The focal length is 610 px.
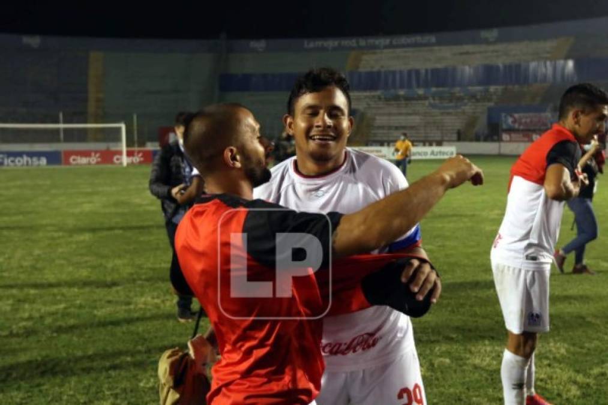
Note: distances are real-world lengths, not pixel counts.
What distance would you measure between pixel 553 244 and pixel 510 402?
110cm

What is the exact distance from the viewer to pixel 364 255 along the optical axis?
6.72 feet

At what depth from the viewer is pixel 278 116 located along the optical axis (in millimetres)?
52438

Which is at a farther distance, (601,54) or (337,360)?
(601,54)

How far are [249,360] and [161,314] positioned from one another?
199 inches

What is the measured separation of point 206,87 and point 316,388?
5461cm

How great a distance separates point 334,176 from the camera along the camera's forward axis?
2.83m

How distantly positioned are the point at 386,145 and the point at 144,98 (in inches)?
854

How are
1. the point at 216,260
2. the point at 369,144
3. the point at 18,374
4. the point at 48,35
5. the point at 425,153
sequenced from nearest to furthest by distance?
the point at 216,260 → the point at 18,374 → the point at 425,153 → the point at 369,144 → the point at 48,35

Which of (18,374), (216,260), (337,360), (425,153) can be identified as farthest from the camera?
(425,153)

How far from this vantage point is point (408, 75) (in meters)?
51.0

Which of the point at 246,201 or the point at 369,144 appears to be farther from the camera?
the point at 369,144

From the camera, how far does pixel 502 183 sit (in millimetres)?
20859

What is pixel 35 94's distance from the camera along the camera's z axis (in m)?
48.4

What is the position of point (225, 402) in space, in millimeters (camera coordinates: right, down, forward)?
(-254, 653, 1989)

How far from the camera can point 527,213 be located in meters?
4.14

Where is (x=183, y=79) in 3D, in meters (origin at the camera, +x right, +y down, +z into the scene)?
(-10.57, -10.83, 53.75)

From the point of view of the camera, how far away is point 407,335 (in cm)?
284

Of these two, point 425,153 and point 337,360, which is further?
point 425,153

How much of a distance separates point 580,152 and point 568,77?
44730mm

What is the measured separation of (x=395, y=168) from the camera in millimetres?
2852

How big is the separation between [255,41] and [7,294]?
51.1 meters

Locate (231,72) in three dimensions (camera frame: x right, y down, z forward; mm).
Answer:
(-6629, -11932, 56188)
